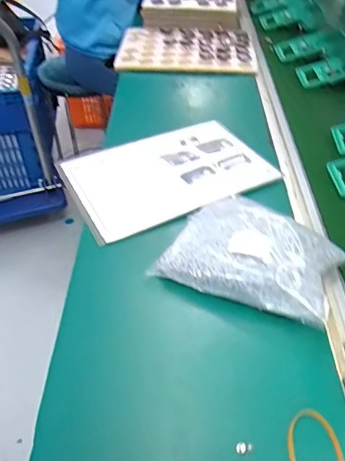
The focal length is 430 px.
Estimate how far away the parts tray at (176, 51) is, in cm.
104.4
